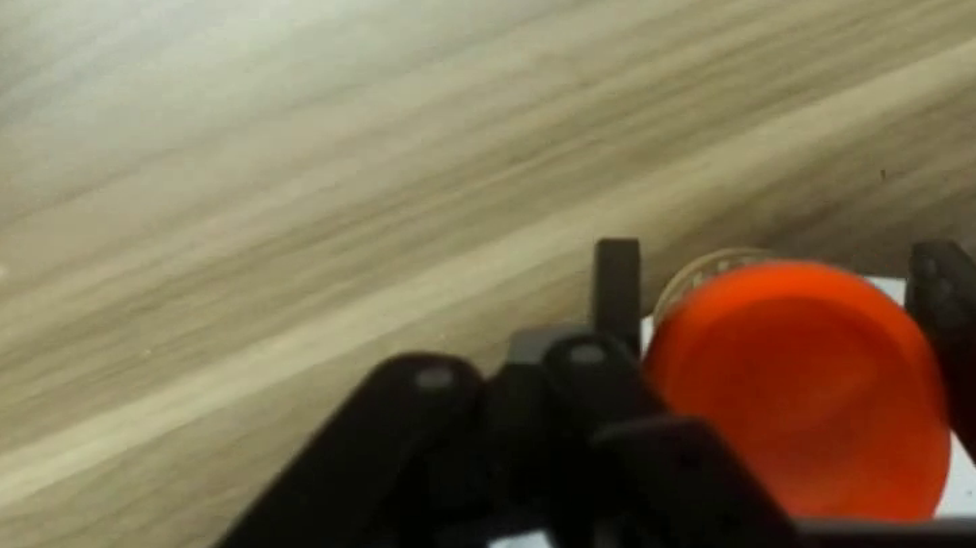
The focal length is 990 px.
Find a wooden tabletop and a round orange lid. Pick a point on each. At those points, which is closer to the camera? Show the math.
Wooden tabletop: at (272, 118), depth ~ 23.7 cm
Round orange lid: at (803, 401), depth ~ 15.3 cm
Depths: 15.3 < 23.7
Answer: round orange lid
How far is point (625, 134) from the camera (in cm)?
23.6
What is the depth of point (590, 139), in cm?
23.7
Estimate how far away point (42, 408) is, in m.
0.253
